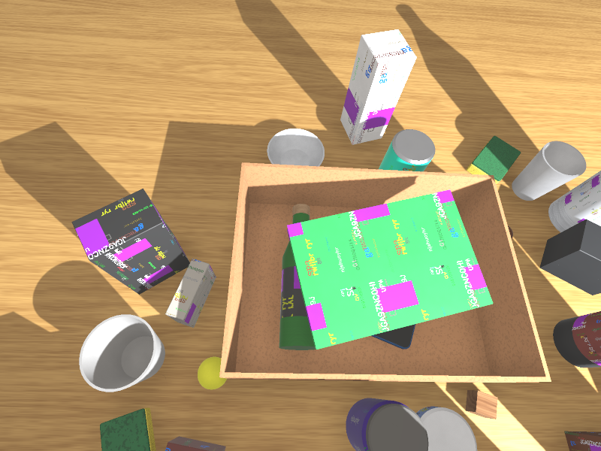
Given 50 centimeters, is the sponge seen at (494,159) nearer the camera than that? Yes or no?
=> no
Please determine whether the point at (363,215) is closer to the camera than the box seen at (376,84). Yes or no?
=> yes
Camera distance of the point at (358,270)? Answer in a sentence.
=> The distance from the camera to the point at (358,270) is 45.6 centimeters.
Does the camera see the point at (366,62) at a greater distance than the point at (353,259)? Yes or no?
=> yes
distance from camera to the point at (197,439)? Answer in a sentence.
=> The depth of the point at (197,439) is 46.1 centimeters.
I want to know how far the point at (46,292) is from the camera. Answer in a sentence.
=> The camera sees the point at (46,292) at a depth of 53.0 centimeters.
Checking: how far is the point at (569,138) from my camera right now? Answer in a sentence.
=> In this image, the depth of the point at (569,138) is roughly 75.0 centimeters.
